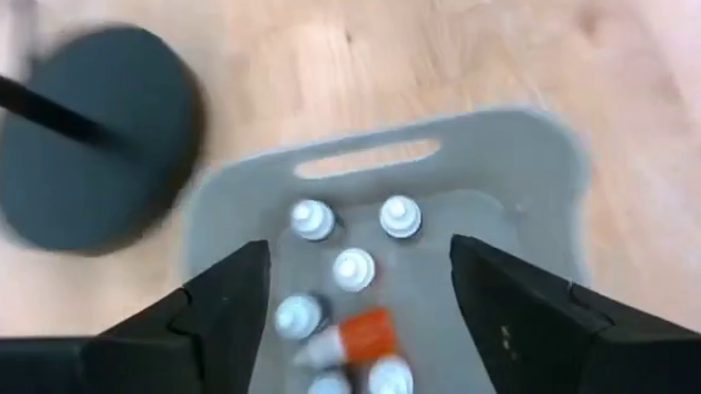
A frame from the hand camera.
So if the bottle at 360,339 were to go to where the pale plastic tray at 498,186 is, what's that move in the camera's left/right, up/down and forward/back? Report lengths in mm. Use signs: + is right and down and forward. 64, -71, 1
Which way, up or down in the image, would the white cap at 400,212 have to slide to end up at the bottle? down
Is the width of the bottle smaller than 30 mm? Yes
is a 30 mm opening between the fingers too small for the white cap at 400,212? No
